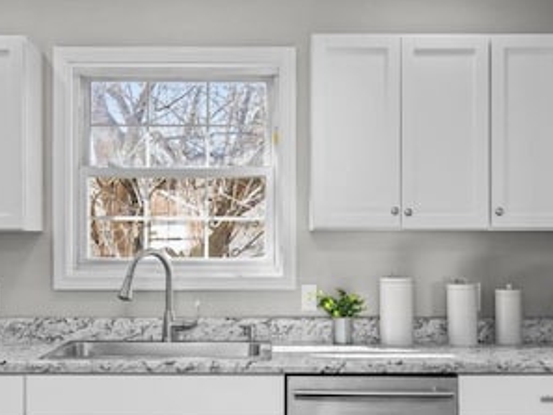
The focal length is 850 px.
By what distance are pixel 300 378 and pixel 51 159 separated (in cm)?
145

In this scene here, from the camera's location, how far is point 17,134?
10.8 ft

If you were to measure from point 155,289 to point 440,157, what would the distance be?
1.28m

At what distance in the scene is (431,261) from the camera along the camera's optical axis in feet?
11.6

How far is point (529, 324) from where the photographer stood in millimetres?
3480

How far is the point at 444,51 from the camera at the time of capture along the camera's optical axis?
3.29 m

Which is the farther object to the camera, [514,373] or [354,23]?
[354,23]

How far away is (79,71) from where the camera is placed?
354 centimetres

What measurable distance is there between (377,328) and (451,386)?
66 cm

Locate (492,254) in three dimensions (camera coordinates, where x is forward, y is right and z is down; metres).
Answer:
(3.54, 0.90, 0.20)

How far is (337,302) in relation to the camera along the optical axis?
3434 mm

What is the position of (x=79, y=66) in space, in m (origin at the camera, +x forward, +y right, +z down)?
(3.52, -0.81, -0.58)

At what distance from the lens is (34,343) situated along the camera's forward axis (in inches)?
136

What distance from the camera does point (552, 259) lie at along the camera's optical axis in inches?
139

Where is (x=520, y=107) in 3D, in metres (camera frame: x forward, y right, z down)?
(3.28, 0.93, -0.38)

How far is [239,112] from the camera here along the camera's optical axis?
12.0ft

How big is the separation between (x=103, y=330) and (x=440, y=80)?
5.52ft

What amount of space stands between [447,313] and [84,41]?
187 centimetres

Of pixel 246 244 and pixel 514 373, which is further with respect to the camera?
pixel 246 244

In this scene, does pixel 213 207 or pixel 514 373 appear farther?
pixel 213 207

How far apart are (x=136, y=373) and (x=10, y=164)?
3.28 ft
